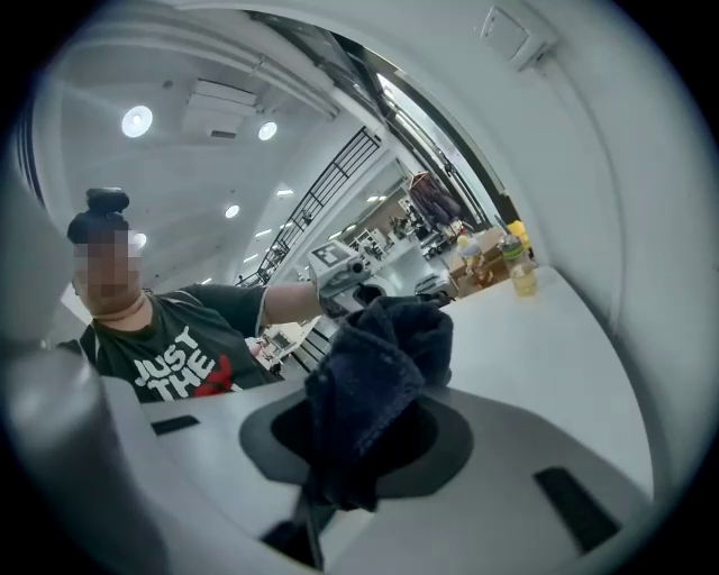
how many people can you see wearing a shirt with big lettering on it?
there's just one person wearing a shirt like that.

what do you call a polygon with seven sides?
a heptagon

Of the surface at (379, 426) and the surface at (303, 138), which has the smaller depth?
In the comparison between the surface at (379, 426) and the surface at (303, 138), the closer to the camera is the surface at (379, 426).

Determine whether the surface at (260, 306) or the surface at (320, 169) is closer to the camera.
Of the surface at (260, 306) and the surface at (320, 169), the one in front from the camera's view is the surface at (260, 306).

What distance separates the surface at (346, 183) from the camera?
From the viewpoint of this photo, the surface at (346, 183) is 4068 mm away.

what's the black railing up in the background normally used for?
it's normally used to keep people from falling off a raised level.

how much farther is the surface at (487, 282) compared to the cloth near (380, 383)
From the camera, the surface at (487, 282) is more distant than the cloth near (380, 383) by 490 mm.

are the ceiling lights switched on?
yes, the ceiling lights are on.

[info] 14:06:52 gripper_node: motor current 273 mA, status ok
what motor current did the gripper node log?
the logged motor current was 273 mA.

